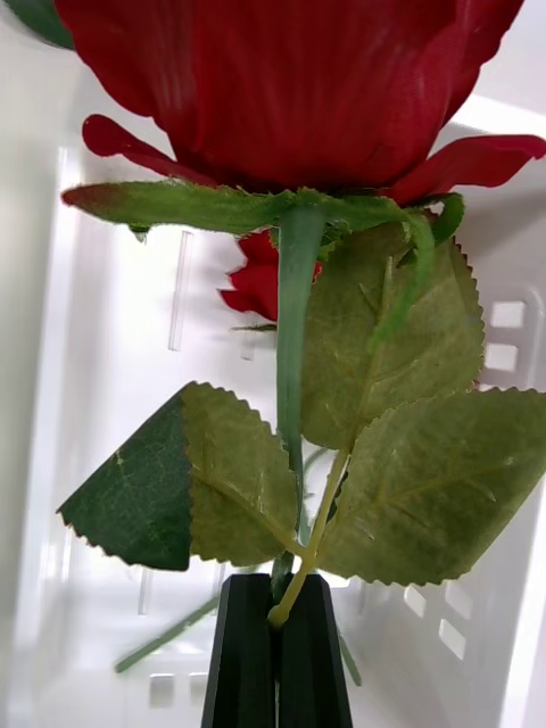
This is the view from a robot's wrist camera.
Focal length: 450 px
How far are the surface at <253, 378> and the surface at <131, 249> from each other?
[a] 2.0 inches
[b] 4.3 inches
[b] 4.3 inches
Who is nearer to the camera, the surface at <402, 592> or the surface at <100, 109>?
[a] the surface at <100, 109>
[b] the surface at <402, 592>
[a] the surface at <100, 109>
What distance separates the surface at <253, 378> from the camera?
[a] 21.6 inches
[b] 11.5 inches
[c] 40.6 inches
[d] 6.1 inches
[b] 11.5 inches
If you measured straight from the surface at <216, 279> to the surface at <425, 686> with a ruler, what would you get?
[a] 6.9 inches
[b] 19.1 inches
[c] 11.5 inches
[c] 11.5 inches
